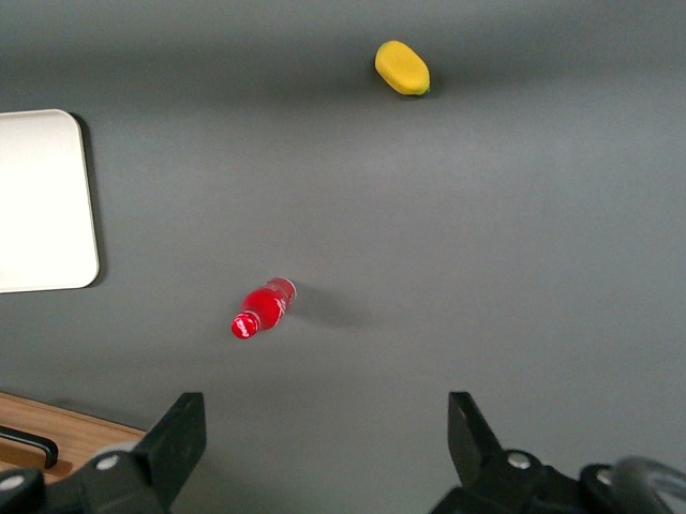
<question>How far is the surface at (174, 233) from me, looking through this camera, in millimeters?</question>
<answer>618 millimeters</answer>
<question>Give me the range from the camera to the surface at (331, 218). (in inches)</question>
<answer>24 inches</answer>
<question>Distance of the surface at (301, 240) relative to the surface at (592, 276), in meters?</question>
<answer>0.41 meters</answer>
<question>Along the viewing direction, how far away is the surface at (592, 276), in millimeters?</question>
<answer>604 millimeters</answer>
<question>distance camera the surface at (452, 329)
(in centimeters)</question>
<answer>62 centimeters</answer>
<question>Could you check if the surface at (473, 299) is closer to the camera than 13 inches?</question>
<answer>No</answer>
